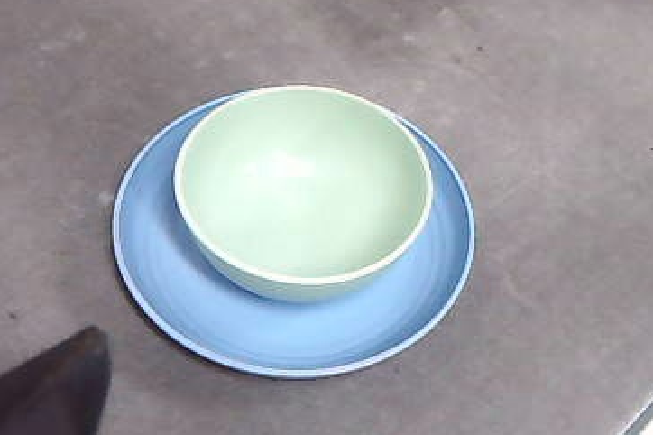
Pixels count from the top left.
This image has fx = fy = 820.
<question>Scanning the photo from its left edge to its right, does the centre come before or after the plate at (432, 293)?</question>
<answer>Before.</answer>
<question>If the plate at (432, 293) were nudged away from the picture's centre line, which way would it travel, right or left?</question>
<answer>Right.</answer>
